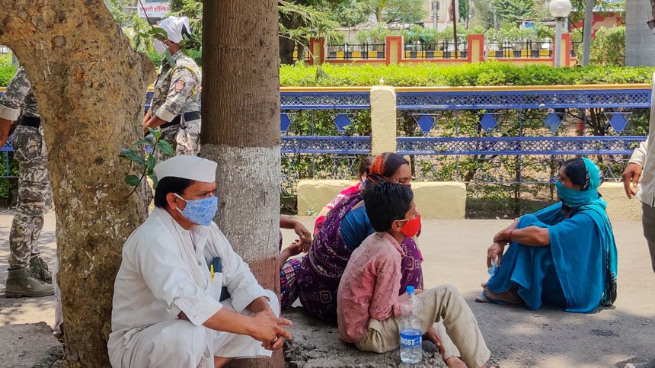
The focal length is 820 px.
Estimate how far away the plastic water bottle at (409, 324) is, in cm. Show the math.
Endpoints: (408, 285), (412, 364)
Physical size ~ 35.6 cm
Size in pixels = sqrt((412 - 408)**2 + (364 - 285)**2) = 79 px
Distance = focal length * physical size / size in pixels = 820 * 35.6 / 79 = 369.5 cm
